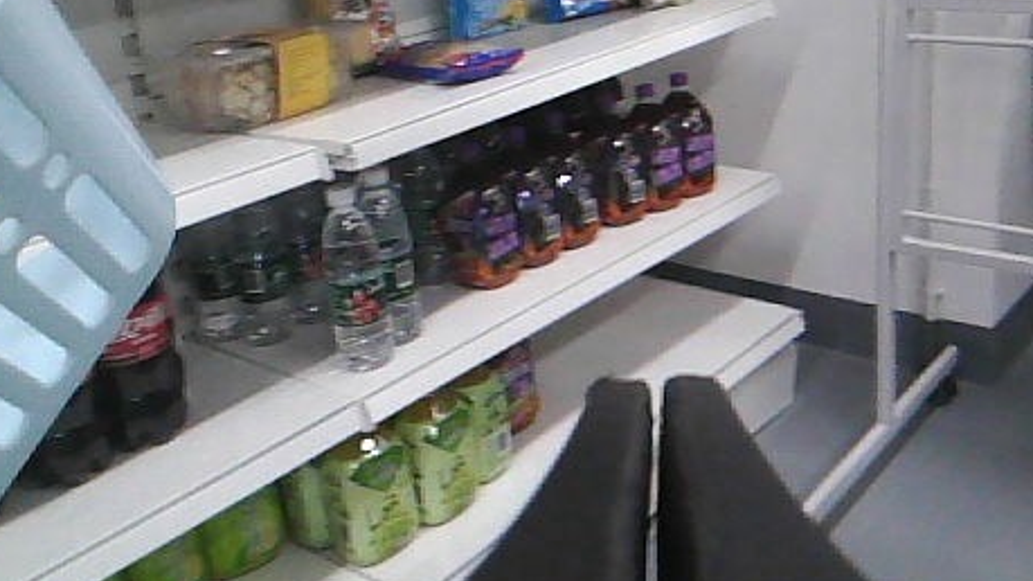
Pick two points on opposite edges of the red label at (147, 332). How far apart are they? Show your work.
True size ≈ 7.0 cm
Edges: (123, 362), (167, 308)
Size in the image = √((167 − 123)² + (362 − 308)²) = 70 px
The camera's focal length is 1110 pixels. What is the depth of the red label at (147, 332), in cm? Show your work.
Depth = focal length × true size / size in the image = 1110 × 7.0 / 70 = 111.0 cm
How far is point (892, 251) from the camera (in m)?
1.622
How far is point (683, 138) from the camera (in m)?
1.723
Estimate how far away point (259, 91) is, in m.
1.241
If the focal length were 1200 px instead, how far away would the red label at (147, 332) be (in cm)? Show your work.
Depth = focal length × true size / size in the image = 1200 × 7.0 / 70 = 120.0 cm
